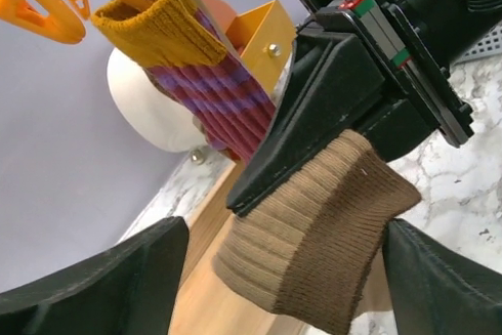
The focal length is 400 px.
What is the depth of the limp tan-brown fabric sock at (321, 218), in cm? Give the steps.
Actual size ≈ 7.1 cm
Opposite edges: (272, 311), (365, 139)
Size in the image = √((365 − 272)² + (311 − 139)²) = 196 px
Depth = focal length × actual size / size in the image = 400 × 7.1 / 196 = 14.5 cm
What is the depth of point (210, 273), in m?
0.571
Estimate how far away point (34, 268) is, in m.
0.663
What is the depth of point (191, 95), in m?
0.245
